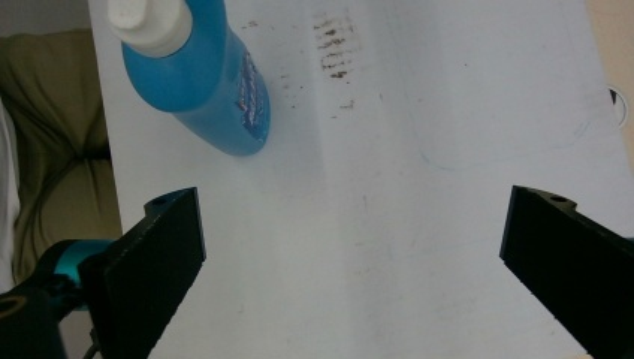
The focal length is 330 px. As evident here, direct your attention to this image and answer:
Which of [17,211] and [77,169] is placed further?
[77,169]

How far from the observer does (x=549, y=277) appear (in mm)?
81

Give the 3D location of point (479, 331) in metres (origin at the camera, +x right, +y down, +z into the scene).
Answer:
(0.155, 0.145, 0.307)

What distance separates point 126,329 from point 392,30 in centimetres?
34.3

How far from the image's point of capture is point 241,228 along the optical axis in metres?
0.32

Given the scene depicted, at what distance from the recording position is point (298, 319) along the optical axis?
308mm

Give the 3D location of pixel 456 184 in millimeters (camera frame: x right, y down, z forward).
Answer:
(138, 6, 319)

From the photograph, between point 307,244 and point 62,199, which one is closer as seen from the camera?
point 307,244

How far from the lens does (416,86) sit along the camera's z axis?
1.071 ft

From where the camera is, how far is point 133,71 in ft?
0.52

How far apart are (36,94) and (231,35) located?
41.7cm

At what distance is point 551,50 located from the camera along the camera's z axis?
0.33 meters

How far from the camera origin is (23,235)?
41.1 centimetres

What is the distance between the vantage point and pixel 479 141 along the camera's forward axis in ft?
1.06

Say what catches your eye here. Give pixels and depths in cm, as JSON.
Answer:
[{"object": "blue bottle", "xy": [205, 75], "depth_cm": 16.1}]

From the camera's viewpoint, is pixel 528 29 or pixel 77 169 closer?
pixel 528 29

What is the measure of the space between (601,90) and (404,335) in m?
0.32

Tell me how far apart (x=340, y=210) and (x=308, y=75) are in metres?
0.14
